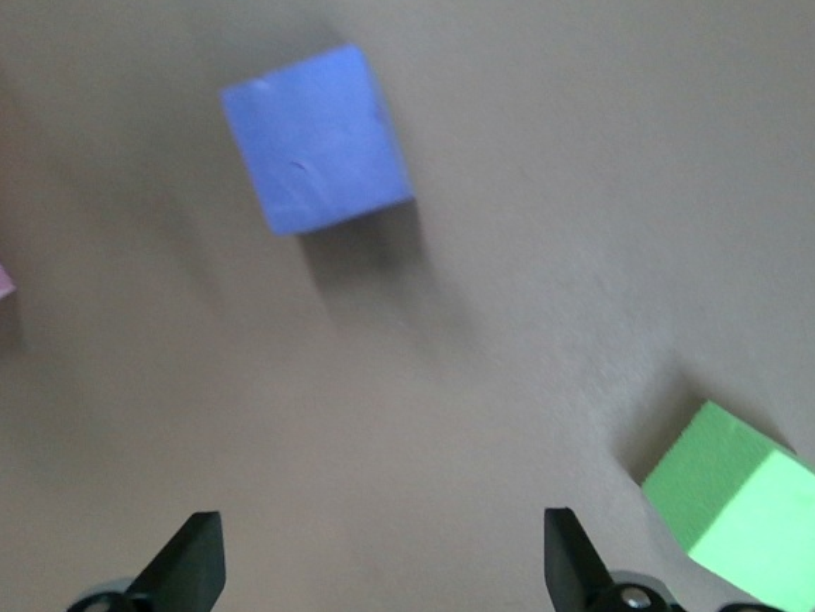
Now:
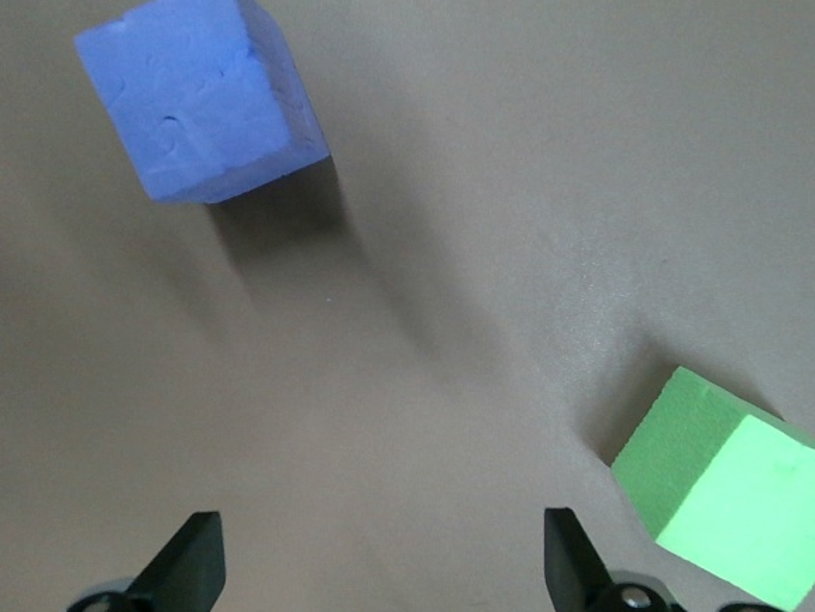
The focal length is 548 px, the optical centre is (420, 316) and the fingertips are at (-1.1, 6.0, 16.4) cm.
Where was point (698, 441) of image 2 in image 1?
[727, 470]
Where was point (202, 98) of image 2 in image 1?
[328, 150]
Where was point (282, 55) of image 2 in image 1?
[389, 114]
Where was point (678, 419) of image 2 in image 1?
[708, 449]
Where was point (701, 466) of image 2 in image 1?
[731, 491]
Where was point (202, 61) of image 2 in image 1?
[331, 120]
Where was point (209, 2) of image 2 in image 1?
[342, 71]
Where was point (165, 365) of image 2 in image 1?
[244, 373]
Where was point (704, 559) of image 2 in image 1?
[729, 572]
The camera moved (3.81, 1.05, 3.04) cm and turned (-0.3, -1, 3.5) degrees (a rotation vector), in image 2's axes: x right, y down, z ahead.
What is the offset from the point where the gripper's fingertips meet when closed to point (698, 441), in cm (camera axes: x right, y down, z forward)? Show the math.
In image 1: (727, 470)
Lens distortion: small
Without the rotation = (727, 470) rotated by (0.3, 1, -3.5) degrees = (748, 449)
Parallax in x = 748 - 698 = 50 px
Pixels from centre = 748 - 420 = 328 px
Depth = (focal length * move right - pixels from centre * move ahead) / parallax = (548 * 3.81 - 328 * 3.04) / 50 = (2087.88 - 997.12) / 50 = 1090.76 / 50 = 21.8 cm
Right of the camera = (x - centre x) * depth / focal length = (698 - 420) * 21.8 / 548 = 11.1 cm
Down from the camera = (y - centre y) * depth / focal length = (441 - 316) * 21.8 / 548 = 5.0 cm
Offset = (right, down, depth) - fingertips = (11.1, 5.0, 21.8) - (-1.1, 6.0, 16.4) = (12.2, -1.0, 5.4) cm
If I closed now, would that point be between the fingertips? no
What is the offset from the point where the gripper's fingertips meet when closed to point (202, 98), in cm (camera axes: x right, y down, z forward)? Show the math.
In image 1: (328, 150)
Lens distortion: small
Without the rotation = (328, 150) rotated by (0.3, 1, -3.5) degrees = (328, 153)
Parallax in x = 328 - 202 = 126 px
Pixels from centre = 328 - 420 = -92 px
Depth = (focal length * move right - pixels from centre * move ahead) / parallax = (548 * 3.81 - (-92) * 3.04) / 126 = (2087.88 - (-279.68)) / 126 = 2367.56 / 126 = 18.8 cm
Right of the camera: about -7.6 cm
Down from the camera: about -7.6 cm
Offset = (right, down, depth) - fingertips = (-7.6, -7.6, 18.8) - (-1.1, 6.0, 16.4) = (-6.5, -13.6, 2.4) cm
If I closed now, would that point be between the fingertips? no
